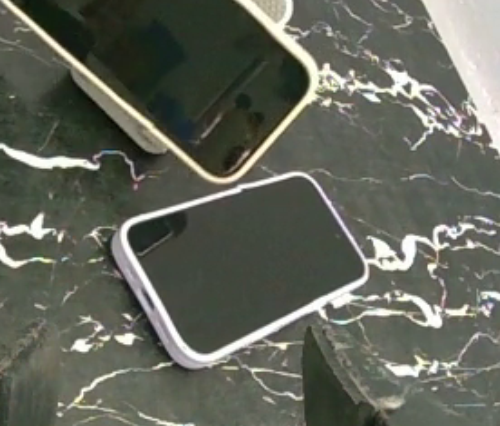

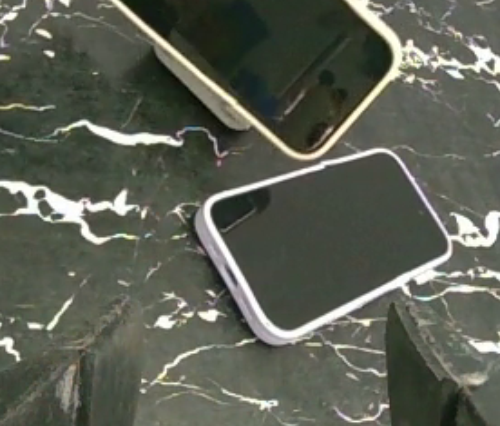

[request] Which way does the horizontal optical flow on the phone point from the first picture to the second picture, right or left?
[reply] right
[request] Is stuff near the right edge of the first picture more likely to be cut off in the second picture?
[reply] yes
